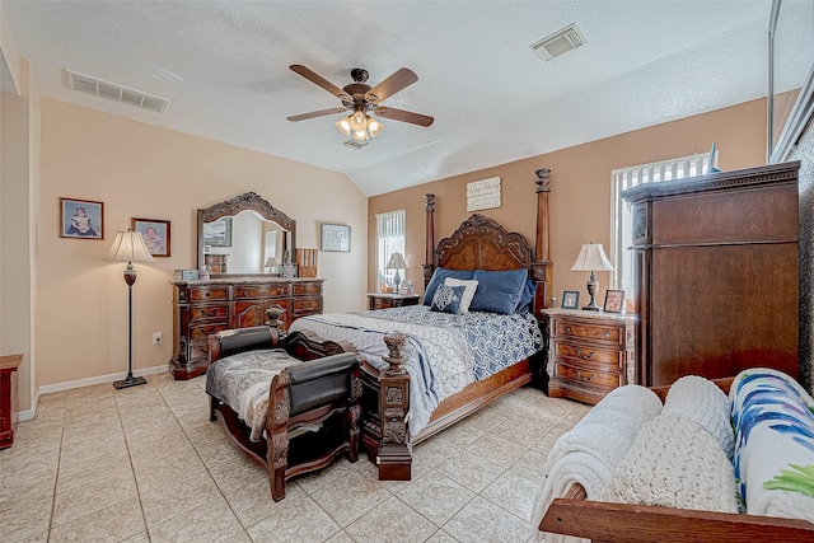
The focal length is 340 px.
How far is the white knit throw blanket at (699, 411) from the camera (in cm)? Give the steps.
Opposite edges: (666, 395), (734, 439)
Real size ≈ 20.5 cm
Size in pixels = √((734 - 666)² + (439 - 395)²) = 81 px
Depth = focal length × real size / size in pixels = 340 × 20.5 / 81 = 86.0 cm
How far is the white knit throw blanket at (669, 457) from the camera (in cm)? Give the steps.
Opposite edges: (599, 498), (737, 498)
Real size ≈ 25.4 cm
Size in pixels = 737 - 599 = 138 px
Depth = focal length × real size / size in pixels = 340 × 25.4 / 138 = 62.6 cm
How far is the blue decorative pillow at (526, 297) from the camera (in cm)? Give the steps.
Opposite edges: (533, 280), (521, 311)
Real size ≈ 36.9 cm
Size in pixels = √((533 - 521)² + (311 - 280)²) = 33 px
Depth = focal length × real size / size in pixels = 340 × 36.9 / 33 = 380.2 cm
